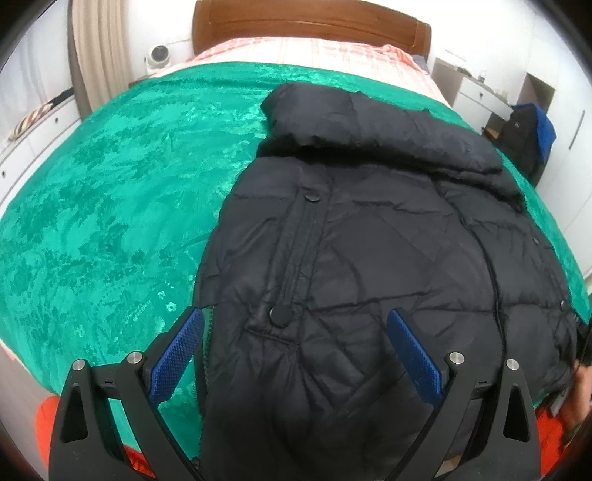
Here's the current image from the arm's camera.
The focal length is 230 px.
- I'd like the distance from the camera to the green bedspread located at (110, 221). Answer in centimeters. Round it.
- Approximately 20 centimeters.
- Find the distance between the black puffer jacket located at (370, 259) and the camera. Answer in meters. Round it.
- Approximately 0.15 meters.
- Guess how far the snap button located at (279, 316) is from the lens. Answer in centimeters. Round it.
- Approximately 13 centimeters.
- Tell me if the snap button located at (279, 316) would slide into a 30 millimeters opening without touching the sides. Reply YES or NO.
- YES.
